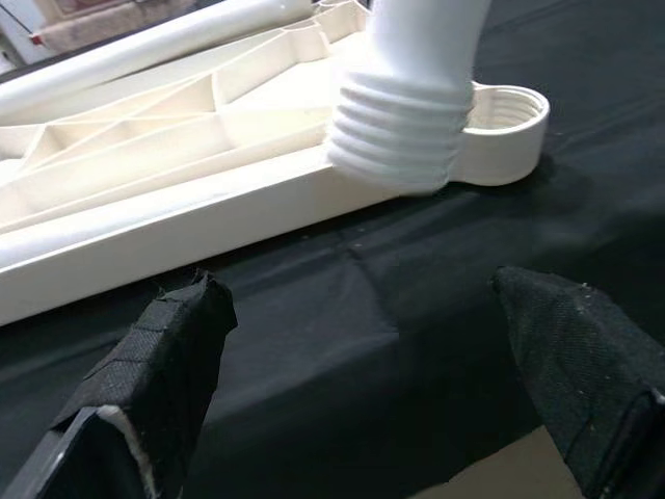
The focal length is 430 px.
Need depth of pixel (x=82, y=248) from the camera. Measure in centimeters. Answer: 16.9cm
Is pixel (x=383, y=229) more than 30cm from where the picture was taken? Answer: No
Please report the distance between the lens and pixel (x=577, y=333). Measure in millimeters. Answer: 73mm
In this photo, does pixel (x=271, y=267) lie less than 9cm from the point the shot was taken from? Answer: No
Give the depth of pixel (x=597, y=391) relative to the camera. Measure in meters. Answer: 0.068m
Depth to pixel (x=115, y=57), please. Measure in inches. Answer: 13.8in
